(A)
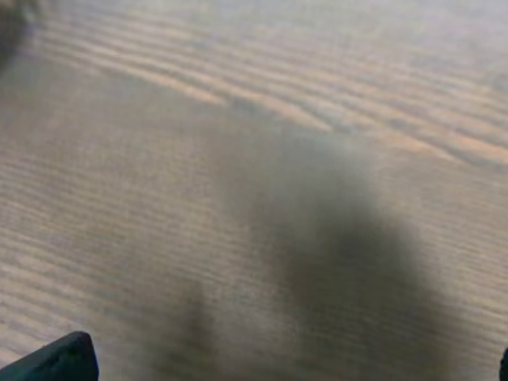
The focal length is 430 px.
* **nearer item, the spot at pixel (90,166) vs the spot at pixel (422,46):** spot at pixel (90,166)
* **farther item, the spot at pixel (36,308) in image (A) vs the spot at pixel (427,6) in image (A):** spot at pixel (427,6) in image (A)
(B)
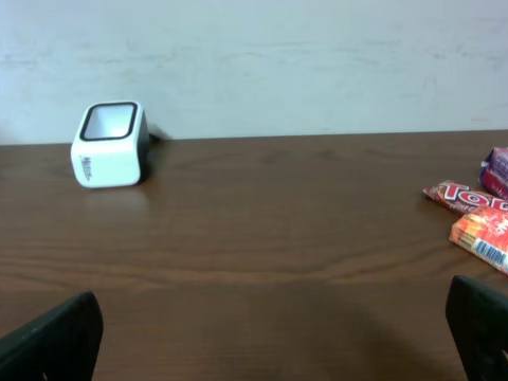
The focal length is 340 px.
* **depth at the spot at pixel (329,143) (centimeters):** 58.3
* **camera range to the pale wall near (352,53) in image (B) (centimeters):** 53.5
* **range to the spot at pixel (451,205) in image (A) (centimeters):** 21.0
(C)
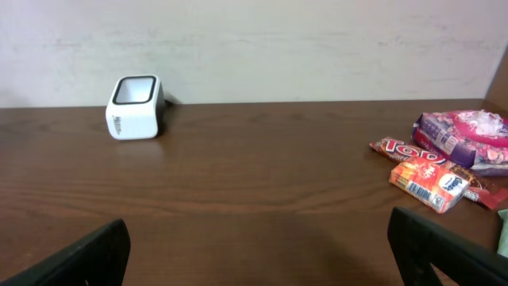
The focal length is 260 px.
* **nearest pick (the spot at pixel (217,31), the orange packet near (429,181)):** orange packet near (429,181)
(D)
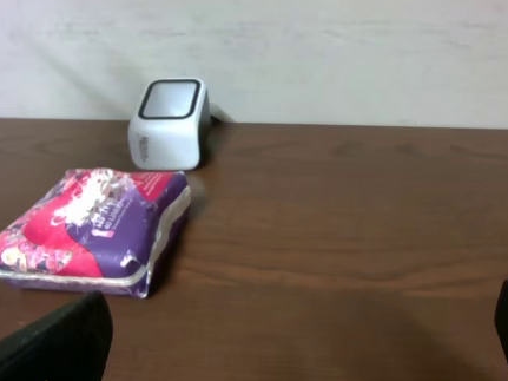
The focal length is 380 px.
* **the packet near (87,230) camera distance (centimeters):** 31.7
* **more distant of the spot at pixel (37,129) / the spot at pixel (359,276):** spot at pixel (37,129)
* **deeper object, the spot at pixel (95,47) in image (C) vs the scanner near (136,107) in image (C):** spot at pixel (95,47) in image (C)
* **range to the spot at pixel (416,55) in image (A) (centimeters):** 27.5
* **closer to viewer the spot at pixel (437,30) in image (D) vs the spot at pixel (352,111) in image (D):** spot at pixel (437,30) in image (D)
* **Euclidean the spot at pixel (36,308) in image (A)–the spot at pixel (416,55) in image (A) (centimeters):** 25.8
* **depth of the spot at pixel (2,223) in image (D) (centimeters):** 44.0
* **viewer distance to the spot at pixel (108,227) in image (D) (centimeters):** 31.7
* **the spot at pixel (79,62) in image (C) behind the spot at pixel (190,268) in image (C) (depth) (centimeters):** 29.5
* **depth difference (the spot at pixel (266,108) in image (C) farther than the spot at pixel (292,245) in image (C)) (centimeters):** 31.1
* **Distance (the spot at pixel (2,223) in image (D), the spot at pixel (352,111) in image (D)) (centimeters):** 46.6
